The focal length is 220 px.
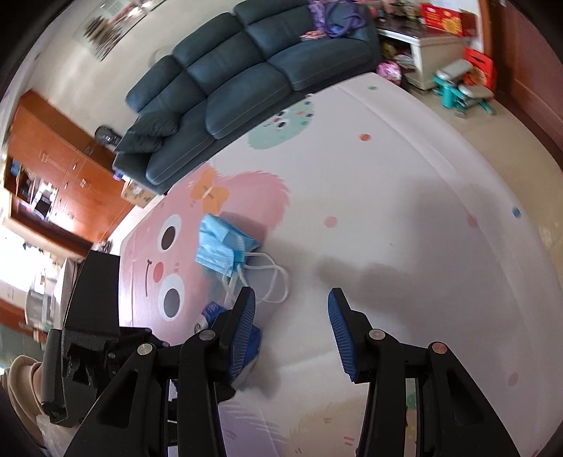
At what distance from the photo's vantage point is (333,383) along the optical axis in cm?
13.4

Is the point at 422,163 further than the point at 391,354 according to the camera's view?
Yes

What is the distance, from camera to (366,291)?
0.15 metres

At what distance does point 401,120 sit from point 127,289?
1.611 ft

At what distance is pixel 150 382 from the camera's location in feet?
0.17

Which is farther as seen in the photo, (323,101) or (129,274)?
(129,274)

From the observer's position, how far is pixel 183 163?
132.3 cm

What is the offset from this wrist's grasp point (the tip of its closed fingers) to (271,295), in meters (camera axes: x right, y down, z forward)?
(-0.017, 0.010, 0.053)

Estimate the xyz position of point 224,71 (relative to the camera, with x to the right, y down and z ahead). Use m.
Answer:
(-0.570, -1.478, 1.387)

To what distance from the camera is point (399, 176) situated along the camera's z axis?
0.568ft

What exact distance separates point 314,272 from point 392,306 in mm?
68

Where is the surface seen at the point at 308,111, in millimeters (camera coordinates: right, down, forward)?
(25, -181, 265)

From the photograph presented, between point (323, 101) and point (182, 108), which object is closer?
point (323, 101)

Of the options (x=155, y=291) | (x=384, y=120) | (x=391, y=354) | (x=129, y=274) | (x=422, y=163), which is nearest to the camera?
(x=391, y=354)

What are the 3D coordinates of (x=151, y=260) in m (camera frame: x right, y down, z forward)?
(-0.219, 0.031, 0.291)

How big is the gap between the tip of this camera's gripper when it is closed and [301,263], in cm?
5.7

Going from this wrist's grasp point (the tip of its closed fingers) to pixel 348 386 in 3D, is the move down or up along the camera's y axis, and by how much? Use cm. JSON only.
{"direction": "down", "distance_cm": 7.0}

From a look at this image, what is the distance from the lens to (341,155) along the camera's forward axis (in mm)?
209

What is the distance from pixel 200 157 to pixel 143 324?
4.481ft

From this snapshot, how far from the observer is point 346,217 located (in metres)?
0.18

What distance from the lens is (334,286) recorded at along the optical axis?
16.4 cm

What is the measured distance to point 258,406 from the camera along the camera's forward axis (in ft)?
0.48

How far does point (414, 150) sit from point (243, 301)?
0.663 feet

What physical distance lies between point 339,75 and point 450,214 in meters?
1.40

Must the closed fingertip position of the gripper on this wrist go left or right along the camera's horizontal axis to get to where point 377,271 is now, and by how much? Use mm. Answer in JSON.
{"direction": "right", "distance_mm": 65}

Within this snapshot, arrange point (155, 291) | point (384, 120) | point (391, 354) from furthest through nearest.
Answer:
point (155, 291)
point (384, 120)
point (391, 354)

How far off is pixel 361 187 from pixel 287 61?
4.835 feet
